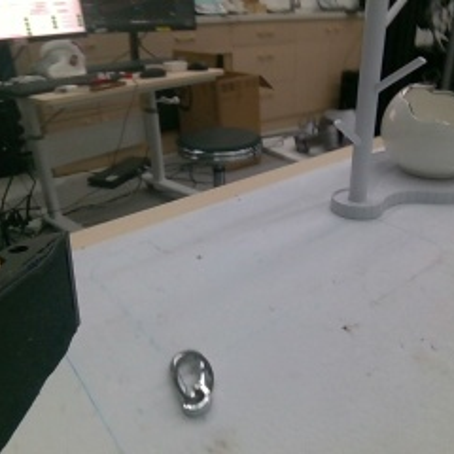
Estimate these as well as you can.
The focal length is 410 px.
**Question:** The white egg-shaped bowl @ <437, 129> is the target. Which way does the silver carabiner @ <190, 364> have to move in the image to reach it, right or left?
**Answer:** right

**Question:** Would the robot find the silver carabiner @ <190, 364> narrow enough for its fingers, which open to 5 cm?
**Answer:** yes

**Question:** Relative to the camera, is the silver carabiner @ <190, 364> closer or farther than the white egg-shaped bowl @ <437, 129>?
**Answer:** closer

**Question:** In screen terms, is the silver carabiner @ <190, 364> up or down from the white egg-shaped bowl @ <437, 129>?
**Answer:** down

